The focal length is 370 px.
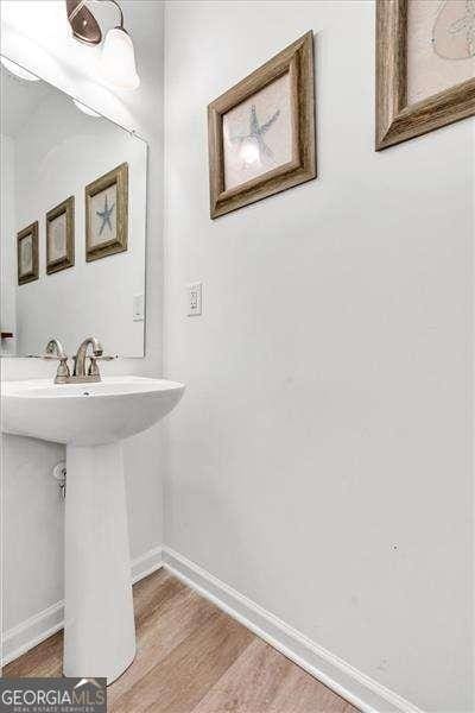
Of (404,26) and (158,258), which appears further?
(158,258)

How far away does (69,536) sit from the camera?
98 cm

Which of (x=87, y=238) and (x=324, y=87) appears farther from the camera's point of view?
(x=87, y=238)

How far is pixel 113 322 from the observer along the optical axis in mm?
1273

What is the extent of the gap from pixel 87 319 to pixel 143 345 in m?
0.22

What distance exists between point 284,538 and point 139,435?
0.63 m

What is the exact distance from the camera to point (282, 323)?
41.7 inches

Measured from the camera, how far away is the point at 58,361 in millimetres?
1125

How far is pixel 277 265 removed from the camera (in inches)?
41.8

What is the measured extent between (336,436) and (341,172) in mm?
667

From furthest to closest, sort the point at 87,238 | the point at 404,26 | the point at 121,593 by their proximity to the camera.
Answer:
1. the point at 87,238
2. the point at 121,593
3. the point at 404,26

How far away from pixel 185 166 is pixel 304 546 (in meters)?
1.30

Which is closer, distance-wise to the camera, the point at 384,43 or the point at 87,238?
the point at 384,43

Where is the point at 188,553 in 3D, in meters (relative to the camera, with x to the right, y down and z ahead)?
(-0.18, 0.72, 1.37)

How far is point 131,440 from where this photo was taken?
1351mm

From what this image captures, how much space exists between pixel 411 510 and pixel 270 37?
132 centimetres

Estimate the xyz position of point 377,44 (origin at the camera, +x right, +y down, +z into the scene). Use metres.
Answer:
(0.32, -0.71, 0.85)

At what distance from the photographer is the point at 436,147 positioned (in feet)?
2.57

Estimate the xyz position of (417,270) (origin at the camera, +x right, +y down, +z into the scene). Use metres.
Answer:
(0.39, -0.19, 0.81)

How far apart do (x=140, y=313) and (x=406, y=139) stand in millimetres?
951

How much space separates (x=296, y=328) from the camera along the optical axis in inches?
40.4

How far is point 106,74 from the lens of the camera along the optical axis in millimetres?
1197

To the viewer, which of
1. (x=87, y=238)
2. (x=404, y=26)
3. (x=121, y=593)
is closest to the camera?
(x=404, y=26)
